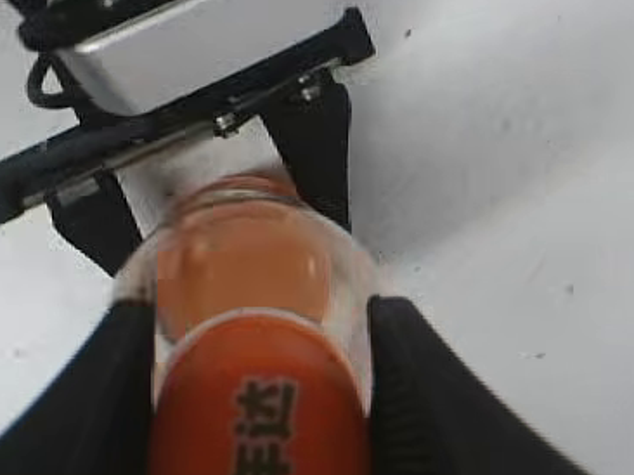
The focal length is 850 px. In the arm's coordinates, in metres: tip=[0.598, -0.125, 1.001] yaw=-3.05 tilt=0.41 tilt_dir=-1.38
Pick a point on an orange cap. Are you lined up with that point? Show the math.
Orange cap: pixel (260, 463)
Where the gripper would land: (264, 370)
Offset right in the image ≈ -0.001 m
Offset up in the image ≈ -0.007 m
Image right, in the arm's axes = (cos(yaw), sin(yaw)) = (cos(-3.05), sin(-3.05)) = (-0.996, -0.091)
Image up, in the arm's axes = (-sin(yaw), cos(yaw)) = (0.091, -0.996)
Move = offset right × image right + offset up × image up = -0.001 × (-0.996, -0.091) + (-0.007) × (0.091, -0.996) = (0.000, 0.007) m
Target = tip + move = (0.598, -0.125) + (0.000, 0.007) = (0.598, -0.118) m
Length of the move = √(0.000² + 0.007²) = 0.007 m
Lined up (within 0.02 m)? 0.007 < 0.02, so yes
